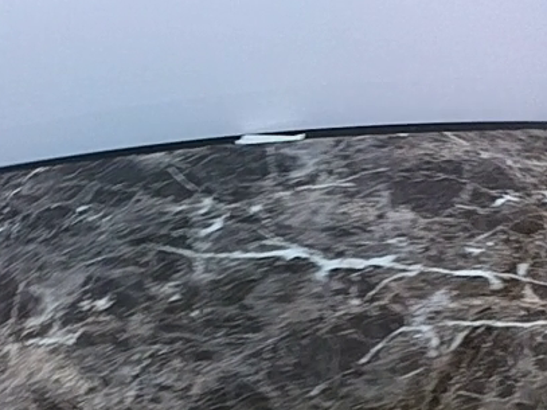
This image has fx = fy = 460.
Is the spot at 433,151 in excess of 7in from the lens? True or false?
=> true
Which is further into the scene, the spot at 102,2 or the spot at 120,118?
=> the spot at 120,118
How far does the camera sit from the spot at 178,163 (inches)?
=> approximately 16.8in
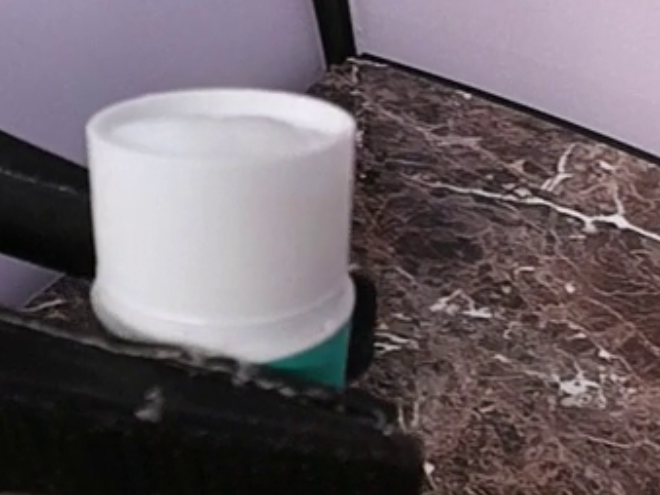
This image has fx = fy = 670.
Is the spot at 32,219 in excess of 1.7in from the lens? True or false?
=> true
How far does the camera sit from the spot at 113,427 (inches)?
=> approximately 1.7in
